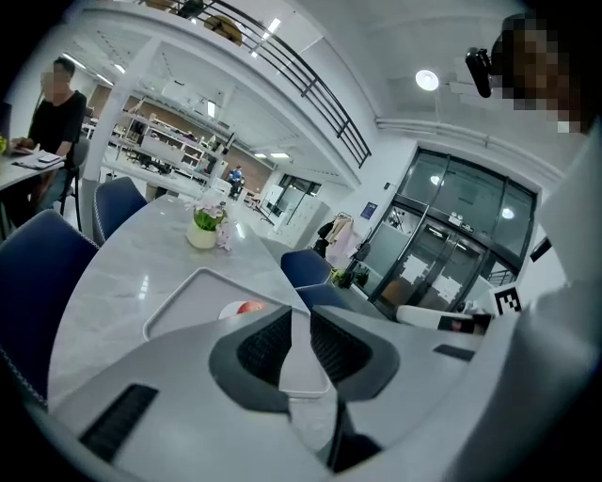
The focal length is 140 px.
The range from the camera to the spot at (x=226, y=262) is 0.51 m.
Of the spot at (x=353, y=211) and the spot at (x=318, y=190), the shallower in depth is the spot at (x=353, y=211).
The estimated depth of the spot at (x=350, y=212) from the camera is 3.86 m.
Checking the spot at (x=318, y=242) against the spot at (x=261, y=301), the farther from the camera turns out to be the spot at (x=318, y=242).
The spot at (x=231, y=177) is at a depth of 5.45 m.
